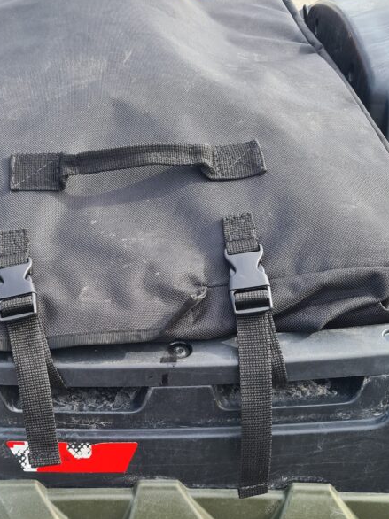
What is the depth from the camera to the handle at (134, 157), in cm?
58.8
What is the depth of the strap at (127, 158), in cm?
58.8
